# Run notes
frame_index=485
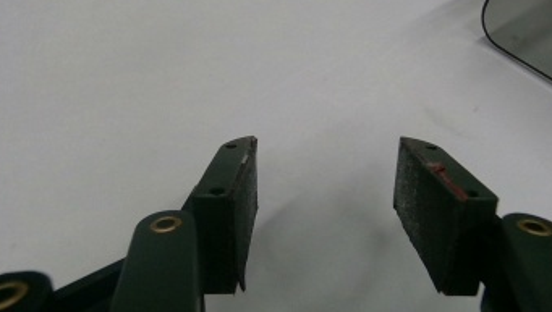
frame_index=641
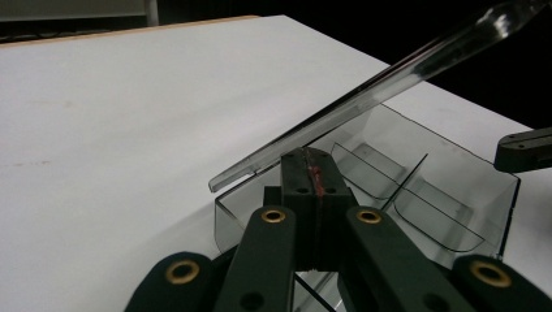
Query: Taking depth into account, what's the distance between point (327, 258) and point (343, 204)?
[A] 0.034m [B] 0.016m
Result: B
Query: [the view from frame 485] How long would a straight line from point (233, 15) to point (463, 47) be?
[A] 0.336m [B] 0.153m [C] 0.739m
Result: B
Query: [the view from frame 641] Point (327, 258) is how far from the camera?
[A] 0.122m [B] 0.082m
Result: B
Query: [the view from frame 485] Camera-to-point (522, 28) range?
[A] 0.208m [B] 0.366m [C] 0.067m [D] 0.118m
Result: A
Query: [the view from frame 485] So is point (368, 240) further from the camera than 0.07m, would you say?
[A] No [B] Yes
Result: B
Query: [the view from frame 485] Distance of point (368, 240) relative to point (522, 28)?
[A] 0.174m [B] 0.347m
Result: A
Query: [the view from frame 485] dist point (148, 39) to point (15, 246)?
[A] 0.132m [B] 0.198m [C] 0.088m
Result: A
